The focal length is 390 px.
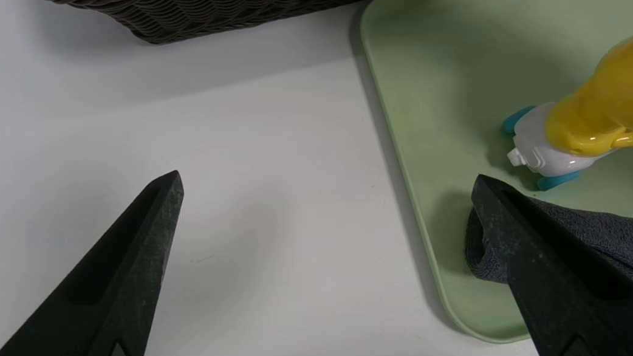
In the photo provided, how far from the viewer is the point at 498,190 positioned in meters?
0.11

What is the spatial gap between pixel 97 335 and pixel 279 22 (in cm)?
30.4

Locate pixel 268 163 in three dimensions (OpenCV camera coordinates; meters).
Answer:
(-0.035, -0.010, 0.288)

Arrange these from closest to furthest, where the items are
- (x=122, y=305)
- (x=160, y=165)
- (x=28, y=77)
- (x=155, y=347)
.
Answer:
(x=122, y=305) → (x=155, y=347) → (x=160, y=165) → (x=28, y=77)

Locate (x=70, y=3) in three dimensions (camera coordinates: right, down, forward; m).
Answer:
(-0.142, -0.100, 0.221)

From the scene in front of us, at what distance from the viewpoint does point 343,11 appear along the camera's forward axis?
12.97 inches

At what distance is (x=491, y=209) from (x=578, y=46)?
27.5 cm

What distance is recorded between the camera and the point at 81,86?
1.006 feet

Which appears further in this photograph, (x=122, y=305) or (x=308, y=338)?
(x=308, y=338)

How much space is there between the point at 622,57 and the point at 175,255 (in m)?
0.28

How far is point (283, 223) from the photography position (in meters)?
0.28

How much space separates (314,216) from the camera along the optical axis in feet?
0.91

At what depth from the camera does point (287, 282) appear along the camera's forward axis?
0.859ft

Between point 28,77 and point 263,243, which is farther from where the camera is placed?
point 28,77

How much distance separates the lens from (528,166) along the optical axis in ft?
0.89

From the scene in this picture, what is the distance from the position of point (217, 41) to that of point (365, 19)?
12.0 centimetres

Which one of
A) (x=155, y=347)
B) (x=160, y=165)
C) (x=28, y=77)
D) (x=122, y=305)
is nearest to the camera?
(x=122, y=305)

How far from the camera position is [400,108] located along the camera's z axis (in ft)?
0.98

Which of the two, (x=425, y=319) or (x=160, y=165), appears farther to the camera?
(x=160, y=165)

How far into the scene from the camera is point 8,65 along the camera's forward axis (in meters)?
0.31

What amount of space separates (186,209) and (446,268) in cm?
18.5

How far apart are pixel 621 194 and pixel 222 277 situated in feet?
0.93

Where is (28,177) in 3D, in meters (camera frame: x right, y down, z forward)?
(-0.217, -0.001, 0.283)
